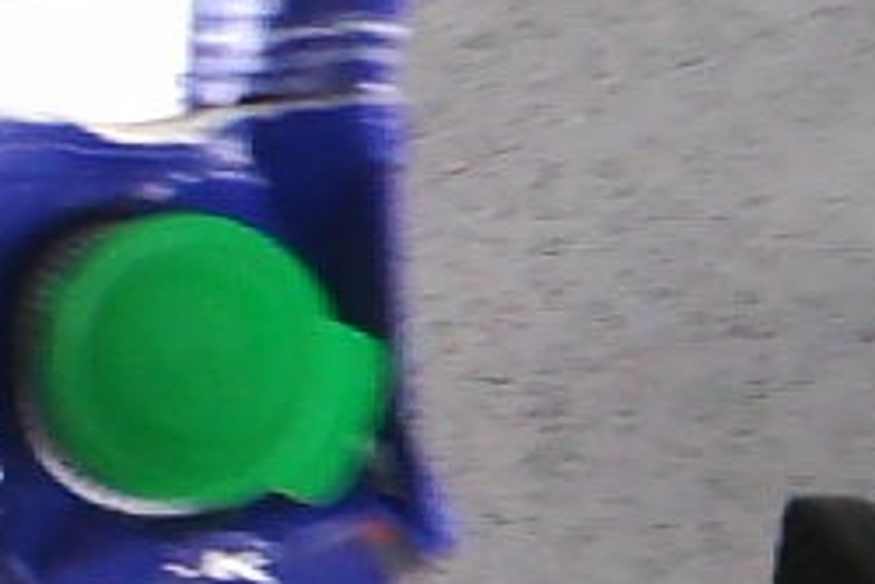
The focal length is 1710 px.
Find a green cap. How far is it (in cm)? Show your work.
Position in the image: (197, 375)
Endpoints: (33, 361), (386, 361)
Apparent size = 386 - 33 = 353 px
True size ~ 3.8 cm
Depth = focal length * true size / apparent size = 1710 * 3.8 / 353 = 18.4 cm
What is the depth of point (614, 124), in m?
0.423
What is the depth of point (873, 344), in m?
0.416
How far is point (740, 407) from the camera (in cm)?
40.4
